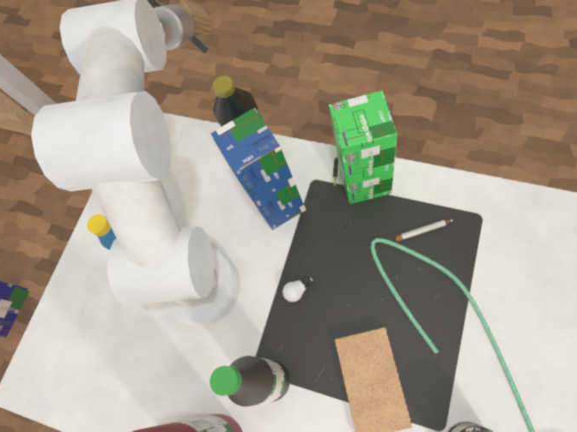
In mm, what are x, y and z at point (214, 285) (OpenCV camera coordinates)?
(-117, 110, 706)

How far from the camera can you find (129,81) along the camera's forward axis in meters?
0.551

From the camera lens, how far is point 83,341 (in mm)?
766

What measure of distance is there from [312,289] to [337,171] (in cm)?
21.4

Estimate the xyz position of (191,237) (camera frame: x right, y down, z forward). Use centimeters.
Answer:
(-12.7, 2.9, 58.6)

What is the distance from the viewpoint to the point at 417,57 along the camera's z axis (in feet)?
6.378

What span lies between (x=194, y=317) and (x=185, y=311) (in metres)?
0.019

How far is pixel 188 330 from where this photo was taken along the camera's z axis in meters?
0.739

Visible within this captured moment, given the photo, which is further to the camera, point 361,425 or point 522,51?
point 522,51

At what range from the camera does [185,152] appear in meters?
0.864

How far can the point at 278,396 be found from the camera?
0.632 metres

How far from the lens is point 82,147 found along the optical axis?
0.468 metres

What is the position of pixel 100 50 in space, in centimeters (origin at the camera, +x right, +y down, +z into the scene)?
(-23.8, -21.0, 57.5)

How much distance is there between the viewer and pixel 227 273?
0.724 meters

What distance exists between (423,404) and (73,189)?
0.548 m

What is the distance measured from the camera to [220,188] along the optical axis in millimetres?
822

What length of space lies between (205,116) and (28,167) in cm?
85.5

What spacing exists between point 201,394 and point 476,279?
0.467 metres

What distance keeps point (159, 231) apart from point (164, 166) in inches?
3.22
